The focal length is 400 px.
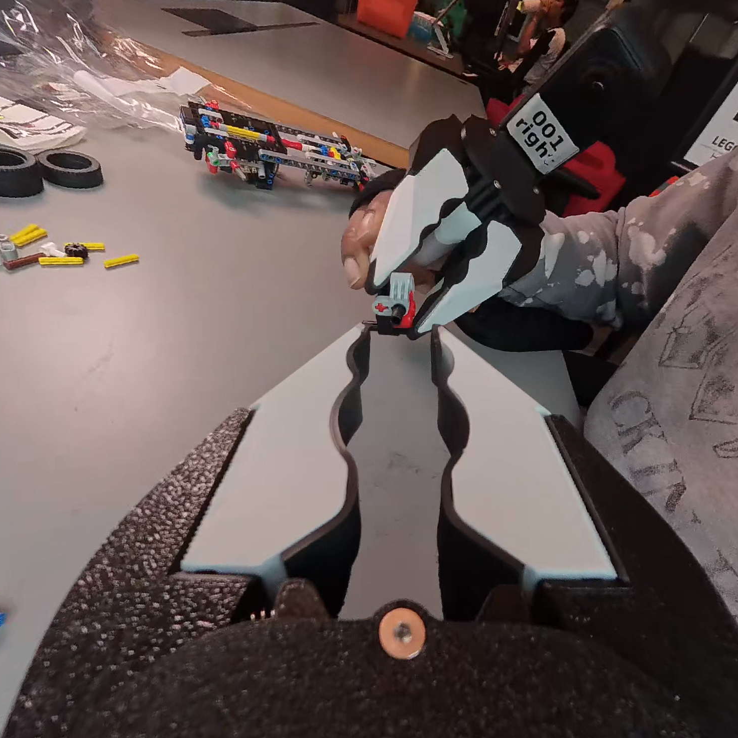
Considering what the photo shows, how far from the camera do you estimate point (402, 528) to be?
0.225 m

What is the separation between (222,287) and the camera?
332mm

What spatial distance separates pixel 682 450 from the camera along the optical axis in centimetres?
21.6

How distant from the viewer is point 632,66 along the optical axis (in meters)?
0.177

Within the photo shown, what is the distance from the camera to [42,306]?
10.75 inches

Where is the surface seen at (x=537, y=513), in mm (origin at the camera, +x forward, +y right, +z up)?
(69, 30, -26)

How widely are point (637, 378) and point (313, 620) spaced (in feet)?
0.968

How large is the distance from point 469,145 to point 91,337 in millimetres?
251

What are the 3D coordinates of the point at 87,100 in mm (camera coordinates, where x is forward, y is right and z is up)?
(474, -302, 293)

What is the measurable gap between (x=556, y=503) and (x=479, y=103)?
1.440 m

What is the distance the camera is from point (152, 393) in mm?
248

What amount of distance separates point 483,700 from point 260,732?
2.5 centimetres

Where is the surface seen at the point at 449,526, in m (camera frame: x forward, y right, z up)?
(0.071, 0.015, -0.028)

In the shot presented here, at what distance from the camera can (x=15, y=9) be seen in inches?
18.06

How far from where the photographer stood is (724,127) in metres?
0.572

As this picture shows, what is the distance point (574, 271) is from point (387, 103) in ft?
2.128

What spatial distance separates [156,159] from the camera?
453mm

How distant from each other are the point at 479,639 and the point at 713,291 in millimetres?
294
